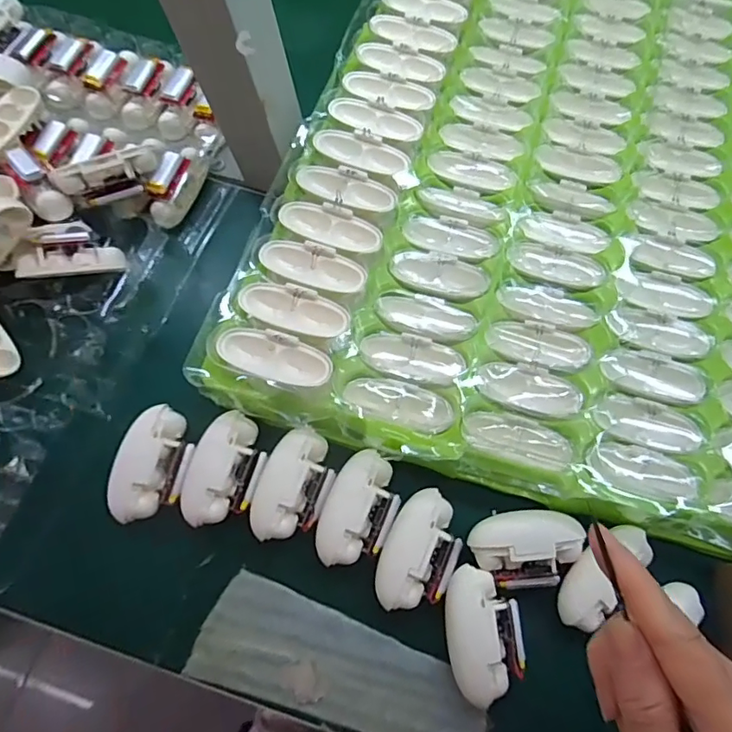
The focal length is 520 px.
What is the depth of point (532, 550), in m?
0.284
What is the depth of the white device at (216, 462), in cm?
30.5
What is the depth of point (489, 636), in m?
0.272
